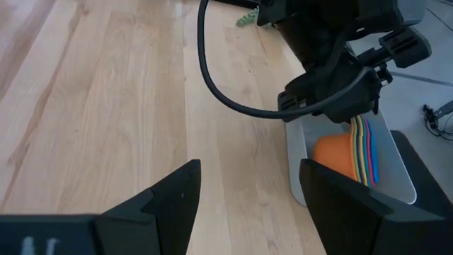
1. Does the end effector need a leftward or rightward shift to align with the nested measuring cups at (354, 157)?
right
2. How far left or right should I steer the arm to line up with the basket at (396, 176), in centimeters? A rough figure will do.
22 cm to the right
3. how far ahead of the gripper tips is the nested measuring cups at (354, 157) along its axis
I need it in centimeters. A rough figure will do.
18 cm
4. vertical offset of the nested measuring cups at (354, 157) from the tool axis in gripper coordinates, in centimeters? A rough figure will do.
9 cm down
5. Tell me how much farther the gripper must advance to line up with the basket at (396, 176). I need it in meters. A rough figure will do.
0.18 m
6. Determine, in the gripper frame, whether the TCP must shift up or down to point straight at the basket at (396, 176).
down
